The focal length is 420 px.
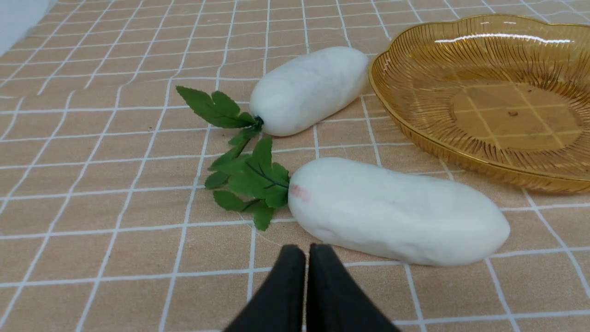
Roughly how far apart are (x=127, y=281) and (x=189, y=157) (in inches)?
4.65

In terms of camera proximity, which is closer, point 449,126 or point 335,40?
point 449,126

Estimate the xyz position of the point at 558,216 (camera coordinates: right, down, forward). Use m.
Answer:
(0.174, 0.030, 0.278)

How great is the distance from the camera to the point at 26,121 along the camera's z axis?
0.400m

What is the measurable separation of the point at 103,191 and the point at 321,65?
0.657ft

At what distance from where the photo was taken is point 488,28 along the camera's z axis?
1.328ft

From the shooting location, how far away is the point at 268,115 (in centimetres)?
33.0

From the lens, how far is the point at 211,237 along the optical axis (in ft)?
0.921

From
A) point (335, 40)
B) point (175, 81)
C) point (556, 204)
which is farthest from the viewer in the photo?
point (335, 40)

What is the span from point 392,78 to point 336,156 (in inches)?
4.14

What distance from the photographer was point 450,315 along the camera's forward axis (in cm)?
23.1

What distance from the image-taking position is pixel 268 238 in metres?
0.277

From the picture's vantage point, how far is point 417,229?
0.226 metres

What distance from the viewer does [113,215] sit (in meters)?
0.302

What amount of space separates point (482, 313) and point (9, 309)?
27.5 cm

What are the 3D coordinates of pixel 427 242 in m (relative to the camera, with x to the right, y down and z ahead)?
(0.071, 0.038, 0.225)

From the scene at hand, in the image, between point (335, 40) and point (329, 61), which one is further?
point (335, 40)

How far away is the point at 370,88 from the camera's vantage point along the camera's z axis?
0.409m

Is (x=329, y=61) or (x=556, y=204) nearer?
(x=556, y=204)

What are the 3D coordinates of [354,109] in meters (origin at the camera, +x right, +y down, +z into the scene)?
(0.053, -0.057, 0.385)

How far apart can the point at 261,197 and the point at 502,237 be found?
0.446ft

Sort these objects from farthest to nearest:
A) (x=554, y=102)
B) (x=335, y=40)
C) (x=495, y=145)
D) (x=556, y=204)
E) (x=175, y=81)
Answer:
1. (x=335, y=40)
2. (x=175, y=81)
3. (x=554, y=102)
4. (x=495, y=145)
5. (x=556, y=204)

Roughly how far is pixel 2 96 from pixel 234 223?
32.9 centimetres
